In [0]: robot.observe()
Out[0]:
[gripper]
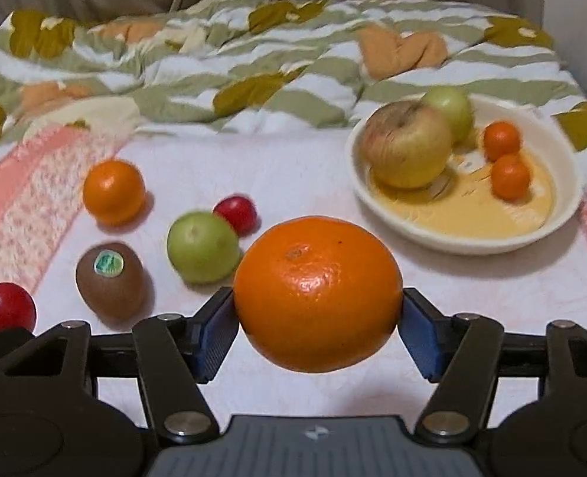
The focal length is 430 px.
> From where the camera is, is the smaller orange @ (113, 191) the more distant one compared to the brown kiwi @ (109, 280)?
yep
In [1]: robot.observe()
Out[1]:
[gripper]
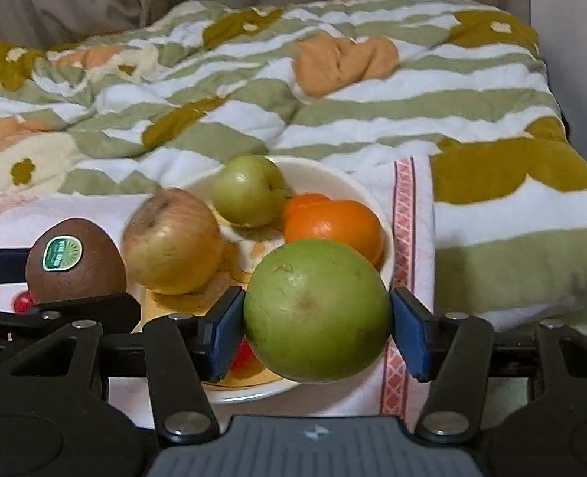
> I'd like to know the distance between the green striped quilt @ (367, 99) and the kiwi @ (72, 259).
0.687m
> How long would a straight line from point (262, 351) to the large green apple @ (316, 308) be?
0.023m
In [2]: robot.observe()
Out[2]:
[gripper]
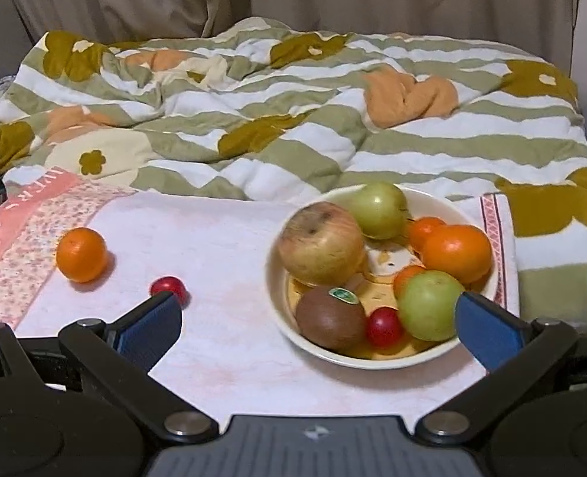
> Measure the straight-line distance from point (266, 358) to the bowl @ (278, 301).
0.050m
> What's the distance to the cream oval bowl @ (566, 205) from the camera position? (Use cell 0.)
0.294m
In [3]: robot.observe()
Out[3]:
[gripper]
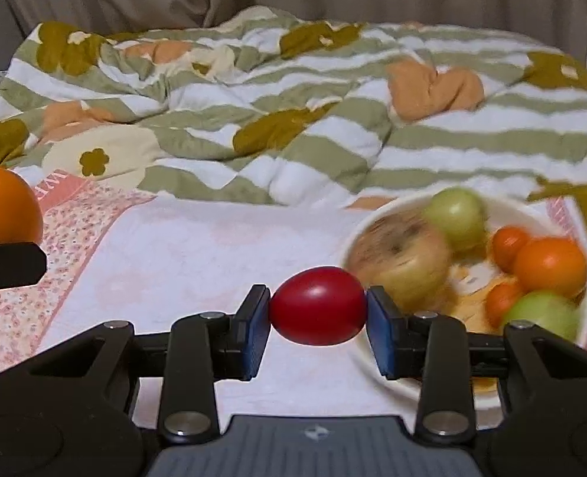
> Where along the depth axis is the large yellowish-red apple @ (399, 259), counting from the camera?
0.293m
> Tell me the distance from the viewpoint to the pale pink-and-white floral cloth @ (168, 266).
0.401m
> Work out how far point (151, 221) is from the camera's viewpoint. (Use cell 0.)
0.374m
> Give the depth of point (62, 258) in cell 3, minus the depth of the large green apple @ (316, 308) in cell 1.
0.301m
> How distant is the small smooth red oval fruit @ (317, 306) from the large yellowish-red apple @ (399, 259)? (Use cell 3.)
0.170m
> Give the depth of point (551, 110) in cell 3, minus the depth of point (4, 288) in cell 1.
0.407m
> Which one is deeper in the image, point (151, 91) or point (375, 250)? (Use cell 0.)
point (151, 91)
